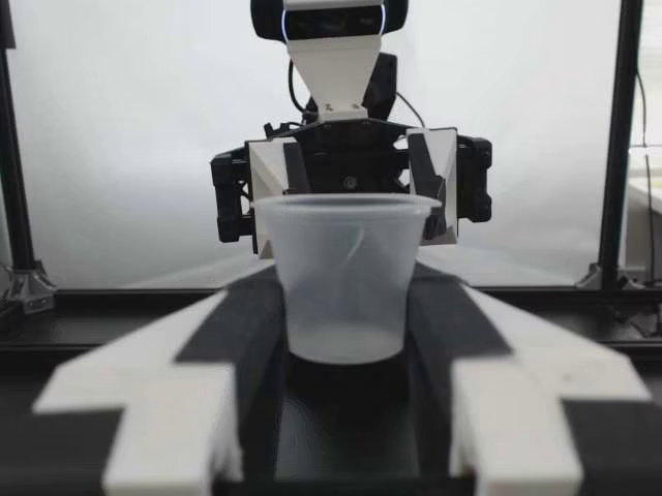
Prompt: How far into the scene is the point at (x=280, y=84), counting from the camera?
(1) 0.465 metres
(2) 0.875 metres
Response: 2

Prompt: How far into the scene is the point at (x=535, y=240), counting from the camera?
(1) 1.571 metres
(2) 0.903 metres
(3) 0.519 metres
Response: 2

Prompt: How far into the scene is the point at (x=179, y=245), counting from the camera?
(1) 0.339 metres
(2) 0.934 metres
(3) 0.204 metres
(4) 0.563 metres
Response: 2

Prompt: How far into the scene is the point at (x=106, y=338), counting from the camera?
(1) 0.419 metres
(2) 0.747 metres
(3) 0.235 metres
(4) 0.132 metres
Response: 2

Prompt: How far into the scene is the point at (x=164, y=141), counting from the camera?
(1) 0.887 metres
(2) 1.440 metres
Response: 1

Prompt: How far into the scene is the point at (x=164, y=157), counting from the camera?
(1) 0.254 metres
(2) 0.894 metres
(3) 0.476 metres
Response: 2

